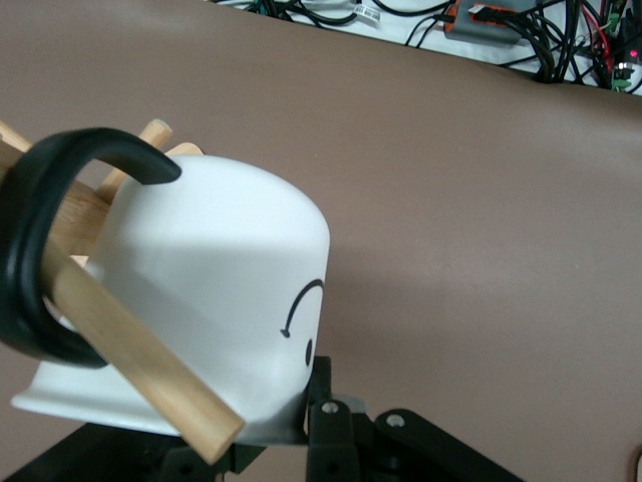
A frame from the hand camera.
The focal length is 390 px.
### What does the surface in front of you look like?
A plain brown tabletop

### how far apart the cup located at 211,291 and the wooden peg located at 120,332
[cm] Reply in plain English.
The Euclidean distance from the cup located at 211,291 to the wooden peg located at 120,332 measures 3.3 centimeters.

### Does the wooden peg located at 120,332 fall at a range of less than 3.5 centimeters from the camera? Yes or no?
no

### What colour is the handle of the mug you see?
Black

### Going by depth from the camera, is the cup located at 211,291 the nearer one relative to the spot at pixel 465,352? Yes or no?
yes

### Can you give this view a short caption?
A mug with a simple drawn face beside the pegs of a wooden rack.

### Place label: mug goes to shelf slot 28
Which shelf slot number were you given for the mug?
The mug goes to shelf slot 28.

